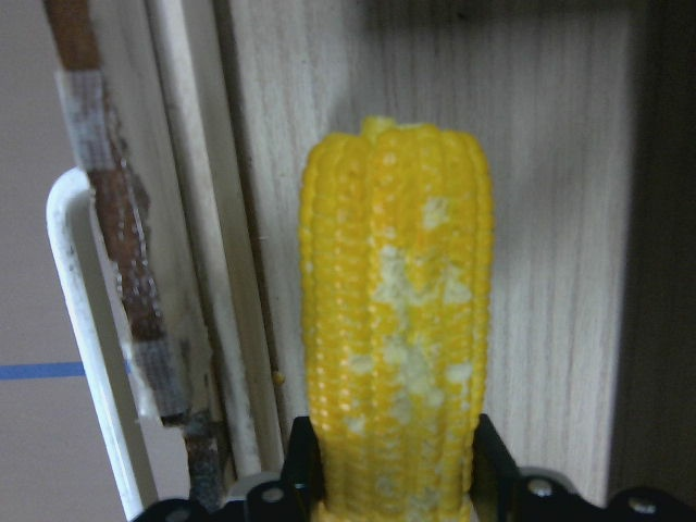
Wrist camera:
Give an estimate of the distance between the point at 364,331 and the point at 520,504. (Unit: mm) Return JSON.
Answer: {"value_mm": 51}
Where along the depth axis is the point at 520,504, counting from the camera? (Unit: mm) Return JSON.
Answer: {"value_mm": 106}
Work out how far the point at 34,215 is from the camera's viewpoint. (Unit: mm) Return JSON.
Answer: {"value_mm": 294}
Tell me how far it is between the point at 335,417 and the point at 34,215. (Unit: mm) Return JSON.
Answer: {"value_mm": 250}
What is the distance between the camera and the point at 337,73? (Unit: mm) Return JSON.
Answer: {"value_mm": 170}
how far away is the point at 89,41 from the camera in this shot
(Unit: mm) Return JSON.
Answer: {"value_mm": 100}
What depth does the camera see the point at 575,281 at? (Unit: mm) Return JSON.
Answer: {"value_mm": 194}
